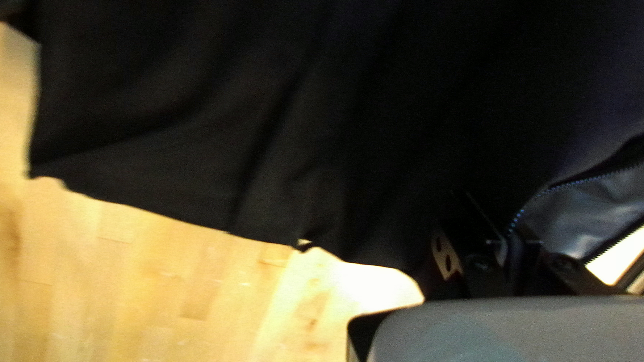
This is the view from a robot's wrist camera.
<question>Depth estimate for the surface at (186, 179), please. Roughly is fine. Say it as you would aloud.</question>
<answer>twenty-three centimetres</answer>
<question>Depth estimate for the surface at (146, 53), please. Roughly is fine. Say it as you would aloud.</question>
<answer>twenty-one centimetres</answer>
<question>Depth estimate for the surface at (335, 320), please. Roughly is fine. Say it as you would aloud.</question>
<answer>forty-one centimetres</answer>
<question>Depth estimate for the surface at (625, 350), please. Roughly is fine. Say it as you would aloud.</question>
<answer>seven centimetres</answer>
<question>Depth estimate for the surface at (417, 58), please. Roughly is fine. Say it as you would aloud.</question>
<answer>nineteen centimetres</answer>
<question>Depth estimate for the surface at (83, 290), please. Roughly is fine. Say it as you would aloud.</question>
<answer>thirty-five centimetres</answer>
<question>need distance the surface at (83, 290) to the surface at (625, 350)
Roughly is fine. Say it as you would aloud.</question>
<answer>forty centimetres</answer>
